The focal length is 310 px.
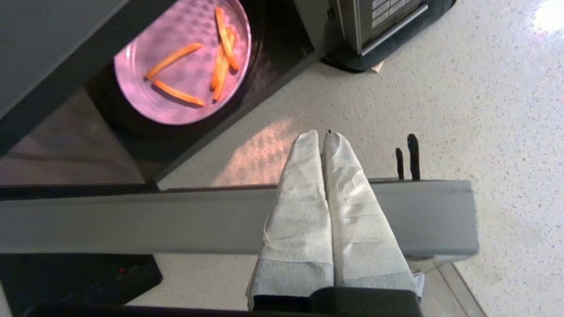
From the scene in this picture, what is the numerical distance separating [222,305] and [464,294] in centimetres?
33.2

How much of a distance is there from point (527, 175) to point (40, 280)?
79.3cm

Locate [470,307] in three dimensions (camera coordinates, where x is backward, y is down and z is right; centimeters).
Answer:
(-36.9, 18.8, 23.8)

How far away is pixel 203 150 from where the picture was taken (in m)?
0.470

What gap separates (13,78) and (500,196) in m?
0.478

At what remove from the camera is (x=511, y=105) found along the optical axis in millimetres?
360

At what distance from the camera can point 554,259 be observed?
0.348 metres

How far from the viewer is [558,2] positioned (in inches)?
13.97

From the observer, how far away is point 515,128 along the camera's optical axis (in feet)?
1.178

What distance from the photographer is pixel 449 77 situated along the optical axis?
0.377 metres

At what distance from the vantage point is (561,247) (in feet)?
1.139

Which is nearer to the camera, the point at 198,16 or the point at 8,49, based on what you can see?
the point at 8,49

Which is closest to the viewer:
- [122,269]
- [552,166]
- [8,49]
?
[8,49]

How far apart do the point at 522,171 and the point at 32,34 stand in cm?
48.5

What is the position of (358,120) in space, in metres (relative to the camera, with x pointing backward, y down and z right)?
(-0.408, -0.052, 0.103)

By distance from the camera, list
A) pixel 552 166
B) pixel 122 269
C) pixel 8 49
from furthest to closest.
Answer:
pixel 122 269 > pixel 552 166 > pixel 8 49

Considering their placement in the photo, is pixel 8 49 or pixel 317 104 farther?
pixel 317 104

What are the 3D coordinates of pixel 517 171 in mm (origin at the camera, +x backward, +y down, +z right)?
(-359, 16, 289)

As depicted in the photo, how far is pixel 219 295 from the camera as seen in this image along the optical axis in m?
0.452

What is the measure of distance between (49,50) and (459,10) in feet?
1.424

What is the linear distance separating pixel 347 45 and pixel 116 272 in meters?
0.508

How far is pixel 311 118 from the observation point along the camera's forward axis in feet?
1.398
